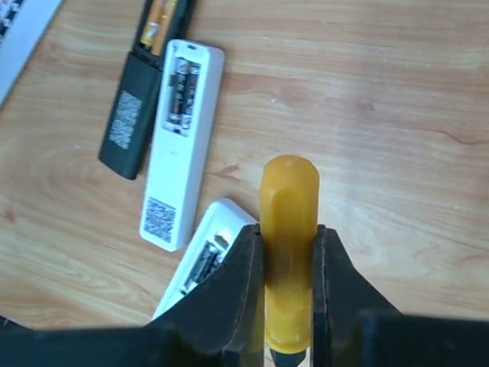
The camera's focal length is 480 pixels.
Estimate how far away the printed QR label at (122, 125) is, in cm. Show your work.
Actual span ≈ 4.0 cm
Edge pixels: (117, 144), (131, 94)
Span in pixels = √((131 - 117)² + (144 - 94)²) = 52 px
Distance from the camera = focal length · actual span / span in pixels = 480 · 4.0 / 52 = 36.9 cm
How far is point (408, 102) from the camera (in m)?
0.280
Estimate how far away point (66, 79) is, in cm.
40.0
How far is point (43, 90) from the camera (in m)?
0.415
